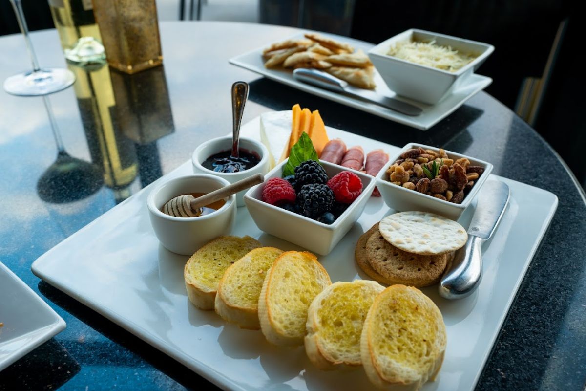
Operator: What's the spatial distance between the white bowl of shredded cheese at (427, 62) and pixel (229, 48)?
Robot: 29.4 cm
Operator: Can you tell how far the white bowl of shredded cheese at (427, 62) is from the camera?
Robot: 77.0 cm
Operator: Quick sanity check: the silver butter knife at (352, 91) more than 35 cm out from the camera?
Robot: yes
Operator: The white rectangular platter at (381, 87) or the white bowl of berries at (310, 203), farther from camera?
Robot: the white rectangular platter
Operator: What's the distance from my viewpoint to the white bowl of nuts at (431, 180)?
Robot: 59.1 cm
